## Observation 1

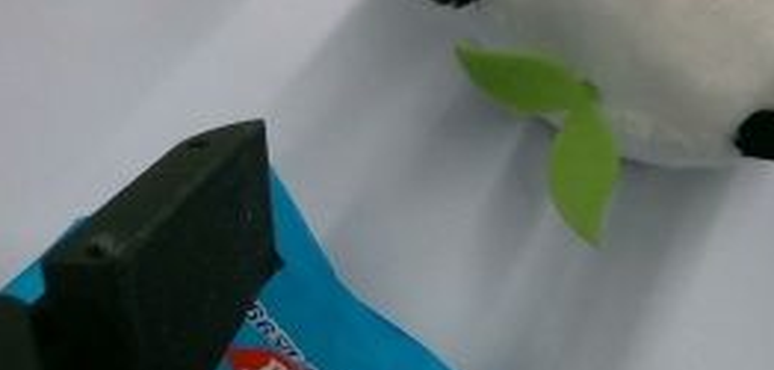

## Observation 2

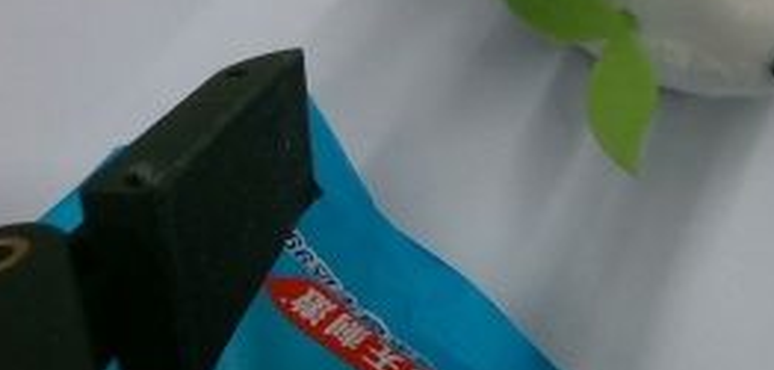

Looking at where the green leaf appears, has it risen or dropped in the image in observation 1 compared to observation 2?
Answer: Dropped
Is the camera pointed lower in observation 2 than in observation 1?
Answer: Yes
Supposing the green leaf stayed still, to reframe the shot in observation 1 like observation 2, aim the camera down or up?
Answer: Down
